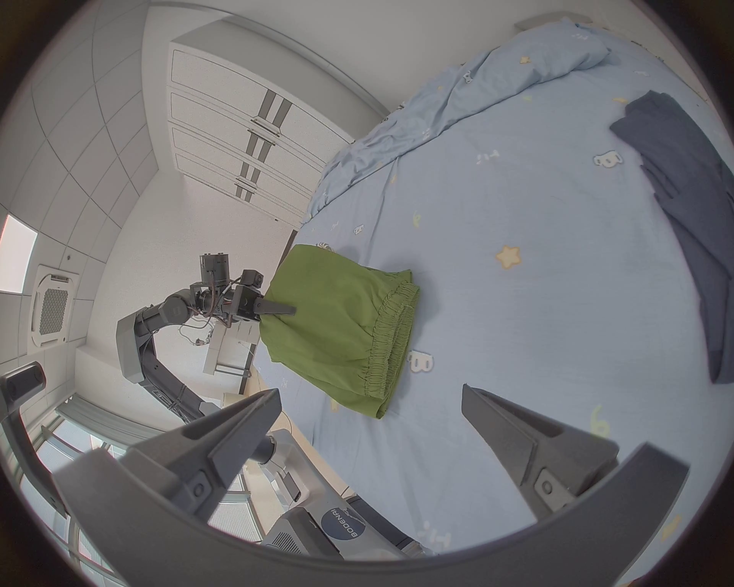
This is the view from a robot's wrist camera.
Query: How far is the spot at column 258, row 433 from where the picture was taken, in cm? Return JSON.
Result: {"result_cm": 6.4}
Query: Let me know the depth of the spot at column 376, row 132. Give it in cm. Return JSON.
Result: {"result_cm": 73.2}
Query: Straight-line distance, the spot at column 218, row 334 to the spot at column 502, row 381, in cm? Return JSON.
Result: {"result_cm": 379.8}
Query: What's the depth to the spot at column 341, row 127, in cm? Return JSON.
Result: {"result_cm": 102.0}
